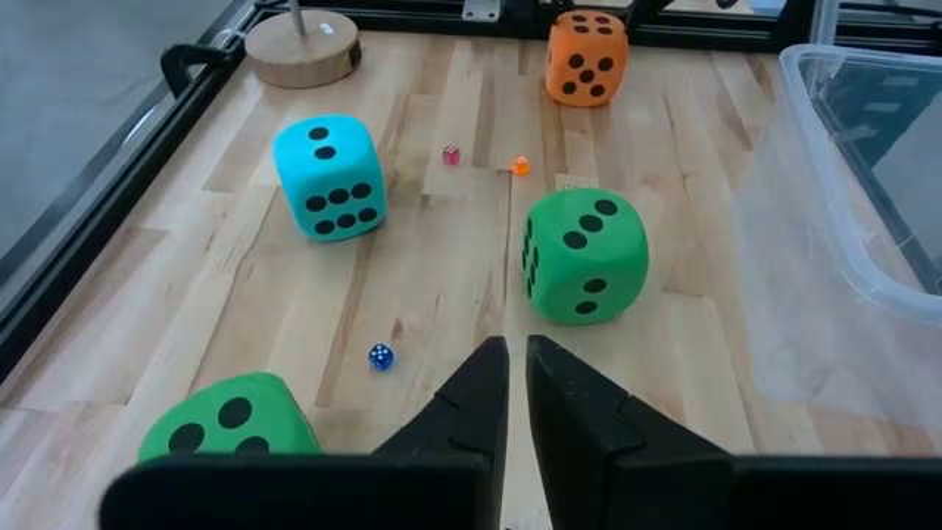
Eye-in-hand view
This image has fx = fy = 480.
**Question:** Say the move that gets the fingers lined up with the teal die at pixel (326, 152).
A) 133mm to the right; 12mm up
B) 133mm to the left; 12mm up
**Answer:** B

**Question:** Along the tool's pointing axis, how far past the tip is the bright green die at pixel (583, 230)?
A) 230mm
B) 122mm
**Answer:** A

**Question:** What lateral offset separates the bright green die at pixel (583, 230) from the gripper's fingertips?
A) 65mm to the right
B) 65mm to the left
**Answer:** A

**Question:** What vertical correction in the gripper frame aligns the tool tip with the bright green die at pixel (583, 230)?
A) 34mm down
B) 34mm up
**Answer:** A

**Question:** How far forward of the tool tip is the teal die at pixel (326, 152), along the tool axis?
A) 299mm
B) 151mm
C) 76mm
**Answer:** A

